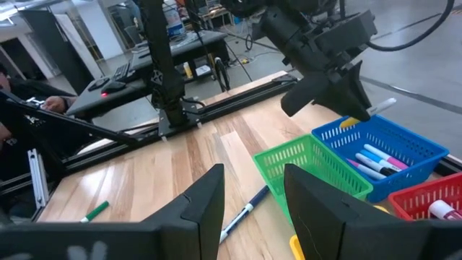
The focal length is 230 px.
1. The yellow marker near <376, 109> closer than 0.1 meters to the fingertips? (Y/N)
N
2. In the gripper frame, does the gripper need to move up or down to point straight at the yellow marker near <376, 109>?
down
